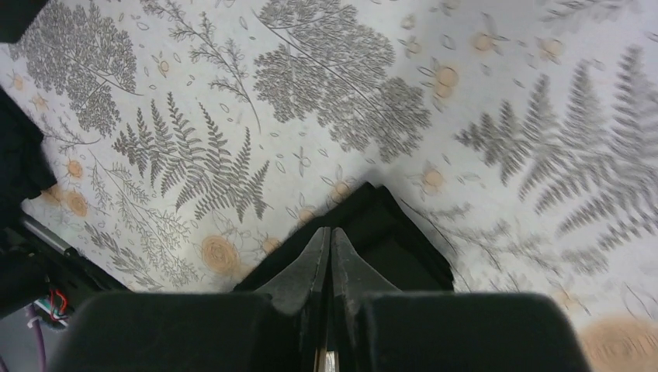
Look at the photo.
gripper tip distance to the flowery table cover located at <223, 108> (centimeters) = 14.7
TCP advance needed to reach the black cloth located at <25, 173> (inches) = 5.6
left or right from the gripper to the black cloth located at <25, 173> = left
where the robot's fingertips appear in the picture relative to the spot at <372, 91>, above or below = below
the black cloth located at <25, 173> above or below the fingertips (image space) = above
